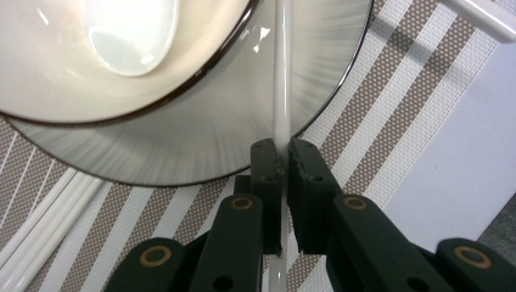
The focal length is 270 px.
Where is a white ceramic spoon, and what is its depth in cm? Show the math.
Pixel: (130, 33)
Opposite edges: (89, 38), (172, 38)
Span in the image = 172 − 89 = 83 px
Real span ≈ 4.3 cm
Distance = focal length × real span / span in the image = 270 × 4.3 / 83 = 14.0 cm
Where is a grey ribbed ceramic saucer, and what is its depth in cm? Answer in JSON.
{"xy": [244, 133], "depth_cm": 13.0}
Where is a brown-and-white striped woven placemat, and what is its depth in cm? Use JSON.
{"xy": [394, 104], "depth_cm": 13.7}
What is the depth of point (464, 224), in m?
0.146
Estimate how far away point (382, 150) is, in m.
0.141
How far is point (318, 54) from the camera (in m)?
0.119
